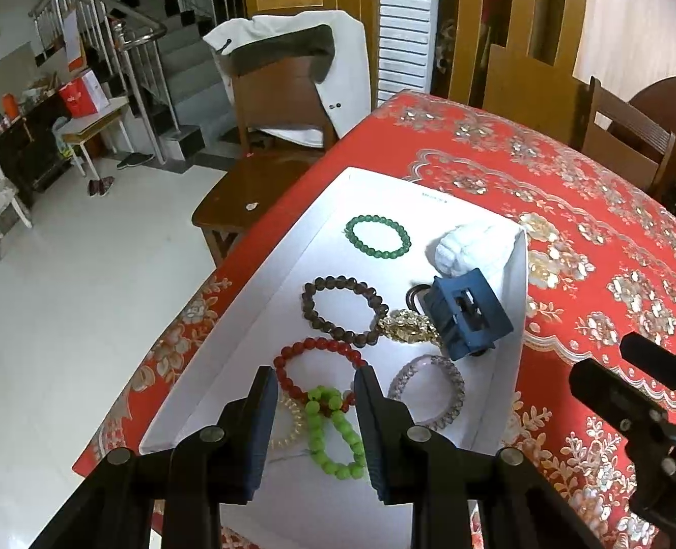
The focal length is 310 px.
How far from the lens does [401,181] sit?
1.064ft

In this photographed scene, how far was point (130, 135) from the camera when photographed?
1906 millimetres

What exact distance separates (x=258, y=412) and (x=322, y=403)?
0.413ft

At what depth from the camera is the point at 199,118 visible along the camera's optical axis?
6.535 feet

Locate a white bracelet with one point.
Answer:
(465, 254)

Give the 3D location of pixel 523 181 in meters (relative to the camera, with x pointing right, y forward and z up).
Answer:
(0.285, 0.404, 0.146)

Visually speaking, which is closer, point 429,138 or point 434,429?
point 434,429

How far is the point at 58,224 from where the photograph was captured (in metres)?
1.57

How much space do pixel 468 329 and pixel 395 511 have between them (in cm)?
13.8

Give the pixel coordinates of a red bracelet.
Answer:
[312,350]

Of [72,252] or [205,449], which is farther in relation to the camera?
[72,252]

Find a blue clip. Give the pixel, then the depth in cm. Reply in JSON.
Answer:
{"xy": [470, 315], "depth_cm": 22.5}

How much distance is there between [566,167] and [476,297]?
45.7cm

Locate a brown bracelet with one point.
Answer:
(342, 312)

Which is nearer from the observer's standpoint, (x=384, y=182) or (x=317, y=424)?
(x=317, y=424)

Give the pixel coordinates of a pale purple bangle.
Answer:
[429,391]

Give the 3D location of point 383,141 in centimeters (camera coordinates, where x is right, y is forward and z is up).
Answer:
(7.2, 45.0, 20.5)

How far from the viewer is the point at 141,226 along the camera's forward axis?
1.47 metres

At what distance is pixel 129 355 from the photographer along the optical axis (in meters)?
0.99

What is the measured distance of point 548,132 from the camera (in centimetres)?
81.1

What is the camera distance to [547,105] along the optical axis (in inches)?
29.71

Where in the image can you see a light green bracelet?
(335, 437)

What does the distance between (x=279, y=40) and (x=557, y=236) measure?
952mm
